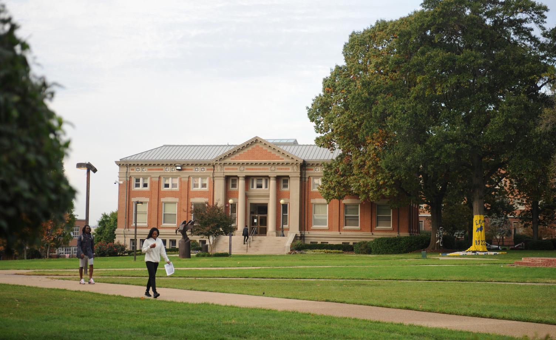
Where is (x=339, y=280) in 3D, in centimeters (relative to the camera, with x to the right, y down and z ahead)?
(206, 373, 1941)

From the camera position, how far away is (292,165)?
5397 centimetres

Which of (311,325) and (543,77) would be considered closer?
(311,325)

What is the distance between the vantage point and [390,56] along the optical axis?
38438 mm

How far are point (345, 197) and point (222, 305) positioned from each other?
41335mm

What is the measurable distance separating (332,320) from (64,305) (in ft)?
18.6

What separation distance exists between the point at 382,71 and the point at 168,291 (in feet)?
97.4

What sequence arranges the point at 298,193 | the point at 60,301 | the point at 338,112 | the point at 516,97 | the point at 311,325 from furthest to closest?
1. the point at 298,193
2. the point at 338,112
3. the point at 516,97
4. the point at 60,301
5. the point at 311,325

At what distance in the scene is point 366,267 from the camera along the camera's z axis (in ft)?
84.4

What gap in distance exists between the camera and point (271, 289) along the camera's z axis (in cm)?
1611

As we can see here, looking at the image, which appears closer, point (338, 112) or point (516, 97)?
point (516, 97)

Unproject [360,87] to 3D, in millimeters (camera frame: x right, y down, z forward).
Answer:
(5578, -5628, 39062)

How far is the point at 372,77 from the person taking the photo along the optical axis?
39.7m

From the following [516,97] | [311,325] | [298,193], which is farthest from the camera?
[298,193]

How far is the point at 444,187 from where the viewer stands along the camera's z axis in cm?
4434

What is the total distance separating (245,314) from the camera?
1105 centimetres

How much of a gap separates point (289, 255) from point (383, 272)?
21.2 m

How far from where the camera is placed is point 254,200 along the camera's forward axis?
55781 millimetres

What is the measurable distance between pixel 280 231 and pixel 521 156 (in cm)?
2589

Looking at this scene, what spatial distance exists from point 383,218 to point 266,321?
4455 cm

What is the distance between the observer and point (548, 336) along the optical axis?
5.28 metres

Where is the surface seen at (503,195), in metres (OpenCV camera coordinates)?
(20.10, 2.29, 51.38)

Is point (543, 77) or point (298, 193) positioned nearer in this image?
point (543, 77)
